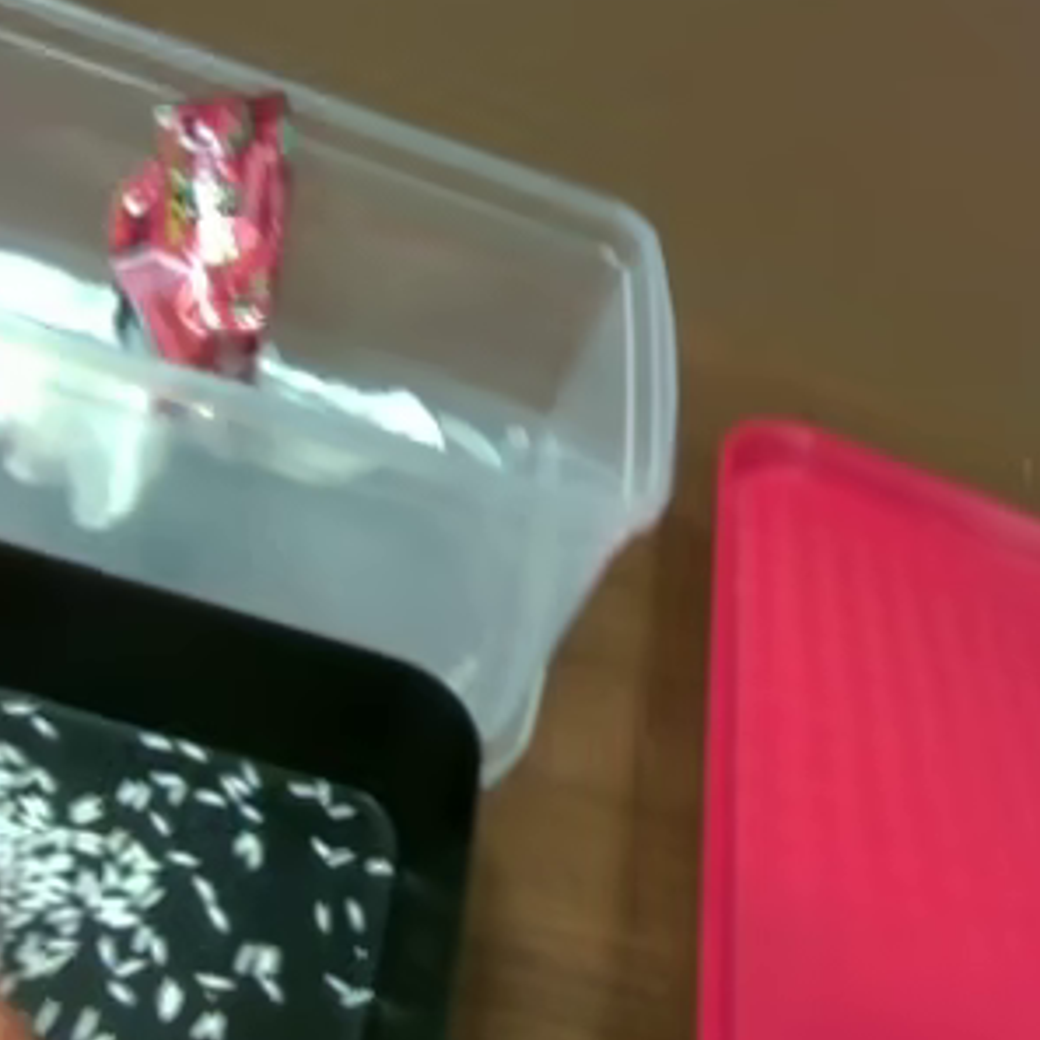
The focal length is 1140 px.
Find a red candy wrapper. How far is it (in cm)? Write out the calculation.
Position in the image: (194, 229)
Opposite edges: (112, 215), (282, 240)
Size in pixels = √((282 − 112)² + (240 − 215)²) = 172 px
Real size ≈ 5.4 cm
Distance from the camera = focal length × real size ÷ size in pixels = 1140 × 5.4 ÷ 172 = 35.8 cm
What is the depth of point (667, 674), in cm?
37.5
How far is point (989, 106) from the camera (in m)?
0.530
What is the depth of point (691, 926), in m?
0.301
